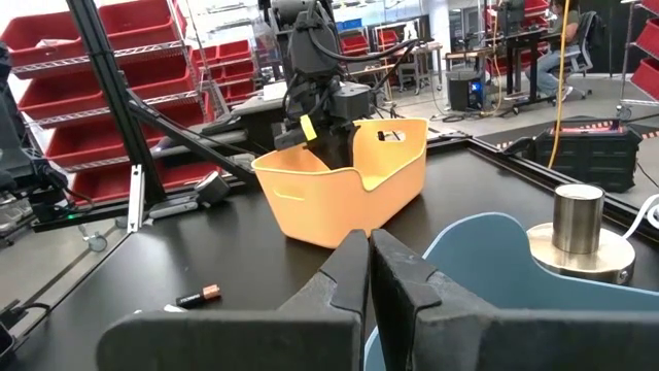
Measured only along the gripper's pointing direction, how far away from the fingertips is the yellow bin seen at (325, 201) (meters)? Something like 0.295 m.
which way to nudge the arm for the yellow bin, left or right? Left, no doubt.
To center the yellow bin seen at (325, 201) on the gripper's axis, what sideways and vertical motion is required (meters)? You'd move 0.017 m to the left and 0.111 m down.
